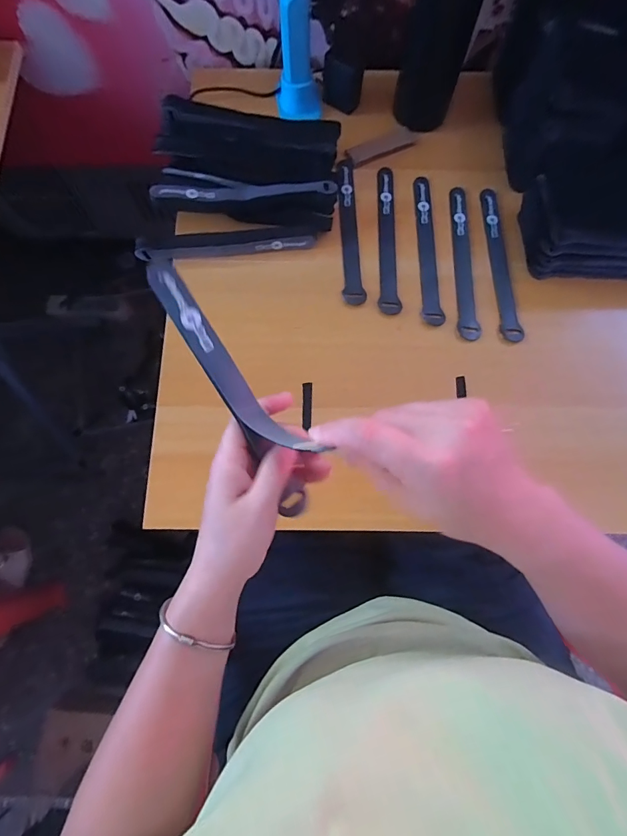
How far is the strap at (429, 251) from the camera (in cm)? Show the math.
Edge pixels: (417, 177), (434, 326)
Actual size: about 17.2 cm
Apparent size = sqrt((434 - 417)^2 + (326 - 177)^2) = 150 px
Focal length: about 390 px
Depth = focal length * actual size / apparent size = 390 * 17.2 / 150 = 44.7 cm
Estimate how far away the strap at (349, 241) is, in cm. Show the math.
Edge pixels: (347, 158), (355, 306)
Actual size: about 17.3 cm
Apparent size = sqrt((355 - 347)^2 + (306 - 158)^2) = 148 px
Depth = focal length * actual size / apparent size = 390 * 17.3 / 148 = 45.6 cm
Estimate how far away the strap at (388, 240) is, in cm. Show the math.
Edge pixels: (389, 168), (389, 315)
Actual size: about 17.0 cm
Apparent size = 315 - 168 = 147 px
Depth = focal length * actual size / apparent size = 390 * 17.0 / 147 = 45.1 cm
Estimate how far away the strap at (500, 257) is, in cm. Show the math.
Edge pixels: (483, 189), (514, 343)
Actual size: about 17.8 cm
Apparent size = sqrt((514 - 483)^2 + (343 - 189)^2) = 157 px
Depth = focal length * actual size / apparent size = 390 * 17.8 / 157 = 44.2 cm
